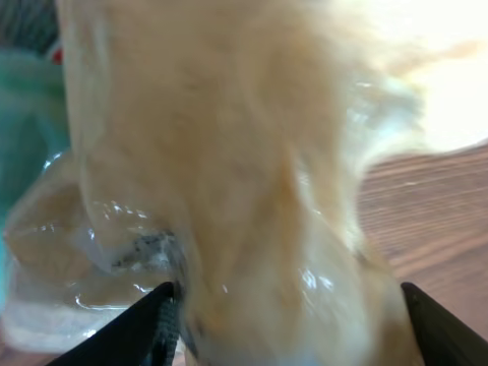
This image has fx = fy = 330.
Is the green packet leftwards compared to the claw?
yep

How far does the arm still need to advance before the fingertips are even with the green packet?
The green packet is 0.056 m ahead.

